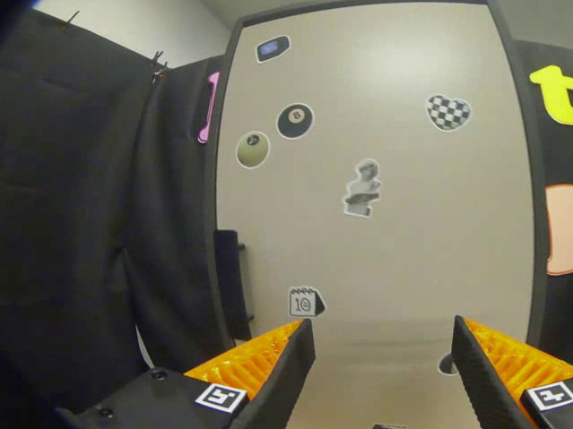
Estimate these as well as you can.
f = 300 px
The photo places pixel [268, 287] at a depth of 32.1 cm.
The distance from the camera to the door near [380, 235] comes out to 27.2 cm.
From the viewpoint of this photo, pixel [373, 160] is 27.6 cm away.
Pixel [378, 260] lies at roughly 27.2 cm from the camera.
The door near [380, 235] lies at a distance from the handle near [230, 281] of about 16.7 cm.
